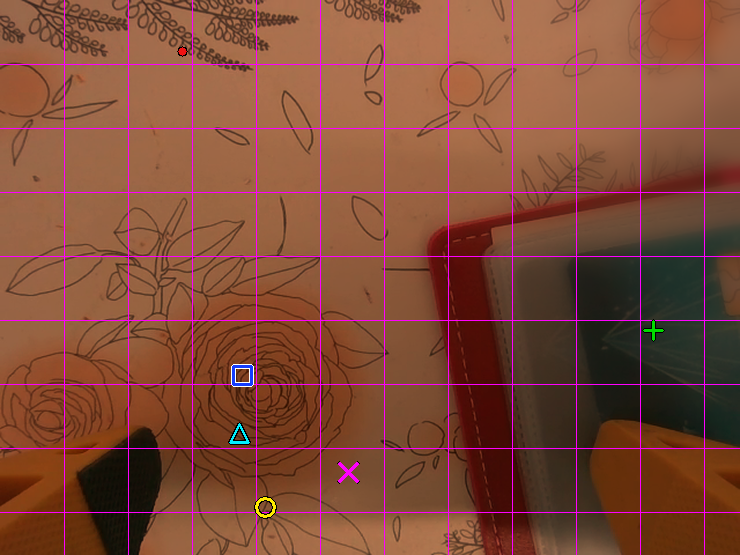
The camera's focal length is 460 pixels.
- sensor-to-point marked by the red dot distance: 3.6 inches.
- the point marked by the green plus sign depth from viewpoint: 3.5 inches.
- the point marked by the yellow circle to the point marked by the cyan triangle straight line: 0.7 inches.
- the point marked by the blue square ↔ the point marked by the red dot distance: 2.7 inches.
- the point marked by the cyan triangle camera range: 3.9 inches.
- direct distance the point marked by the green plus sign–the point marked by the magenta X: 2.7 inches.
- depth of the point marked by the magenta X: 4.0 inches.
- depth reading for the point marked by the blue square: 3.8 inches.
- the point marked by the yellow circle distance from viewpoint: 3.9 inches.
